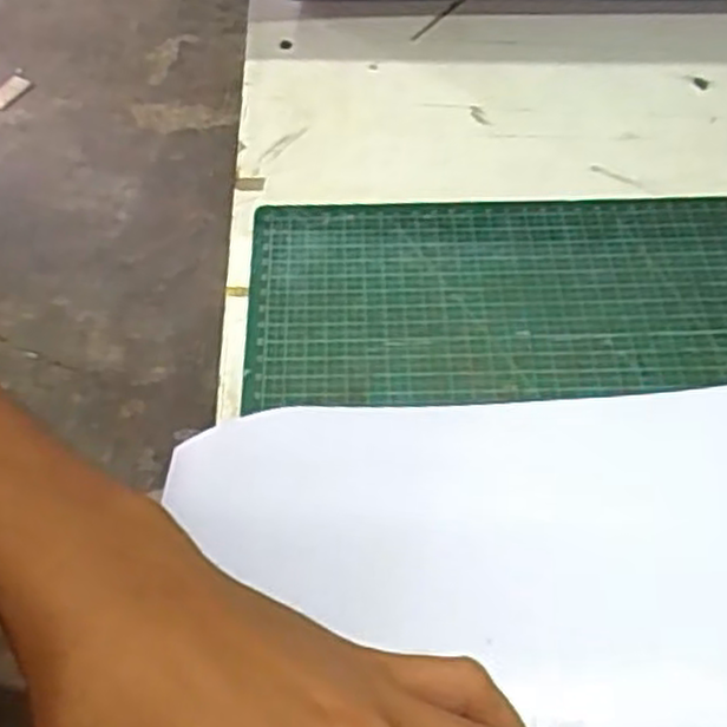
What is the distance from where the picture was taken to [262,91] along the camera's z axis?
1.789ft

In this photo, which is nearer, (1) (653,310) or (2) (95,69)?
(1) (653,310)

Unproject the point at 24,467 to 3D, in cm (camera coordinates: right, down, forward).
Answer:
(-10.7, 3.1, 27.9)

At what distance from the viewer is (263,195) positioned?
49.8 cm

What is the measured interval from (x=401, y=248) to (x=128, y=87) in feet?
4.17

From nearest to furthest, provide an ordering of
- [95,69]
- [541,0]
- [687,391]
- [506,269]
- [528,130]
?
1. [687,391]
2. [506,269]
3. [528,130]
4. [541,0]
5. [95,69]

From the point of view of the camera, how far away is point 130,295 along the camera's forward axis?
133.9 centimetres

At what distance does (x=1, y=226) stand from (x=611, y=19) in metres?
1.16

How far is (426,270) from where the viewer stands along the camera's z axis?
467 millimetres

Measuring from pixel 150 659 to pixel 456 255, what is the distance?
0.29 meters

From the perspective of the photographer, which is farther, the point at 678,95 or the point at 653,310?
the point at 678,95

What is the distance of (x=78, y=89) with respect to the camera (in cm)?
158.4

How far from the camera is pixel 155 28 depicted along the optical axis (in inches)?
65.78

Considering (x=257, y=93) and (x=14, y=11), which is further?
(x=14, y=11)

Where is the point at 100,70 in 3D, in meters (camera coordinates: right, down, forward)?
(-0.504, -0.563, 1.609)

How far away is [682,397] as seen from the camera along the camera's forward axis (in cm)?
42.0

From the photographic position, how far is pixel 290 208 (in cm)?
49.0

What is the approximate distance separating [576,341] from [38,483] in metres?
0.27

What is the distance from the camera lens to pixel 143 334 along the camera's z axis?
1.30m

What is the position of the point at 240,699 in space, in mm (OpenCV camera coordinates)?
(-31, 81, 228)

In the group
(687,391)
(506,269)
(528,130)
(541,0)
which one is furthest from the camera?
(541,0)

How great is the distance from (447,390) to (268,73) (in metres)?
0.26

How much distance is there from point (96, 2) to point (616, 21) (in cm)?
147.9
